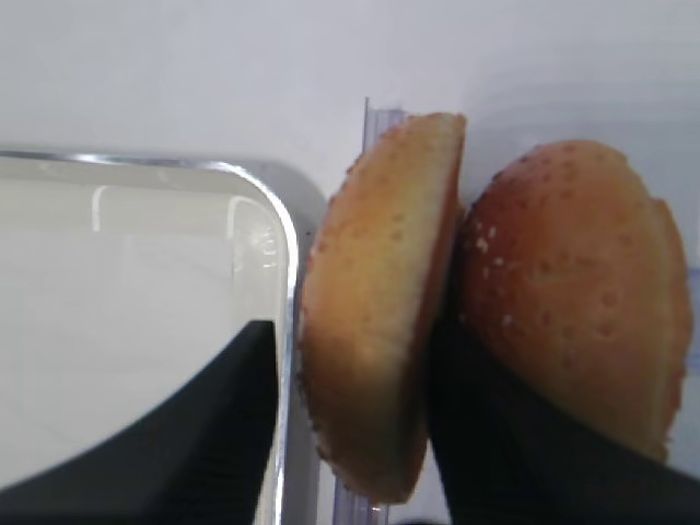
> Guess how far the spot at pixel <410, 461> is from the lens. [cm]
I'd estimate 10.8cm.
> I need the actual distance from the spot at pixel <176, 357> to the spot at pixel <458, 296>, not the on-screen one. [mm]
It's about 127mm.
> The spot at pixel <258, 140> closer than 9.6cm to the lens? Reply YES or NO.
NO
